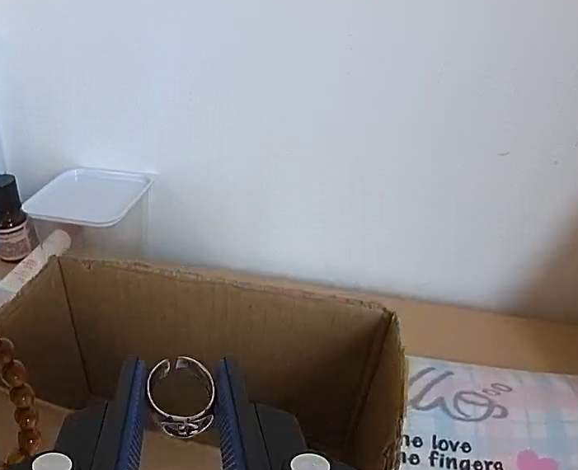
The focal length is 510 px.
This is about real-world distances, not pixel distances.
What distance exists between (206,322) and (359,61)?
237mm

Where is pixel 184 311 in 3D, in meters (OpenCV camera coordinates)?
(-0.053, 0.039, 0.253)

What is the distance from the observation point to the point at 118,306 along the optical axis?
259mm

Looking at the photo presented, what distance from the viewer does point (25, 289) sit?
22.8 centimetres

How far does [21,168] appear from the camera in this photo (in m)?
0.461

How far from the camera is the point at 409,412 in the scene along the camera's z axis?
1.085ft

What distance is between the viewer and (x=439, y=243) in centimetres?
43.0

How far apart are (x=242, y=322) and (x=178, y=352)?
0.150 ft

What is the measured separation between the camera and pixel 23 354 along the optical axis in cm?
22.9

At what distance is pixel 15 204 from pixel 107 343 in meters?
0.233

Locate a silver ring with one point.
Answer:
(180,401)

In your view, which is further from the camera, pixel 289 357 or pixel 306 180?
pixel 306 180

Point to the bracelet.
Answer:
(7, 380)

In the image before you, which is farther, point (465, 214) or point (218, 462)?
point (465, 214)

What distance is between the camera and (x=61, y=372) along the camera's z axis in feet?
0.872

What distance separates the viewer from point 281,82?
390 mm

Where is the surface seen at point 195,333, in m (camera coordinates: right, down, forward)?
(-0.048, 0.051, 0.258)

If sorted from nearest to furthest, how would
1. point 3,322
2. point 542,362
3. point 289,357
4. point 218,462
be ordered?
point 218,462 < point 3,322 < point 289,357 < point 542,362

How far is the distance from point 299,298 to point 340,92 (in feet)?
0.685
